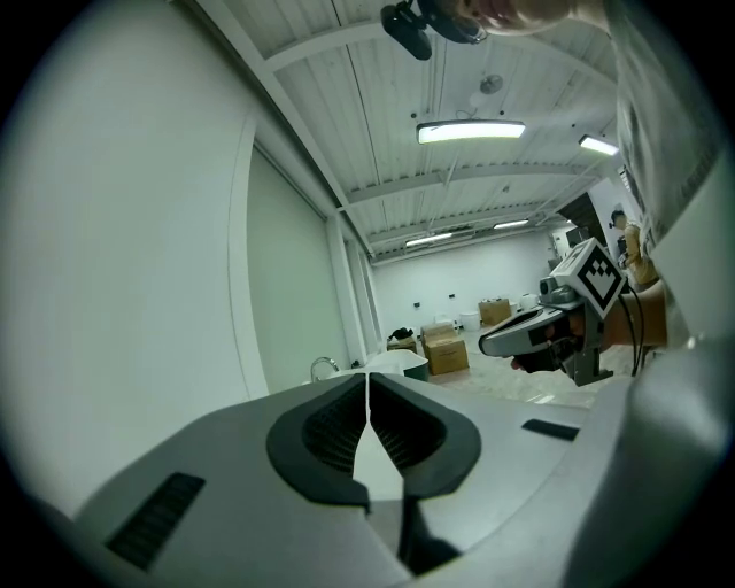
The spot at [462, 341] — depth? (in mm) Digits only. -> 2424
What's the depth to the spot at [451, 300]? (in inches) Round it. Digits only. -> 199
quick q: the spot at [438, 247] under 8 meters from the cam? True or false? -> true
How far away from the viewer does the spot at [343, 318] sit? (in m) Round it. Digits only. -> 2.20
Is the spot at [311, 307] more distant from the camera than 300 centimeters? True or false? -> false
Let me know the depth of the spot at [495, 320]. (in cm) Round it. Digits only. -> 446
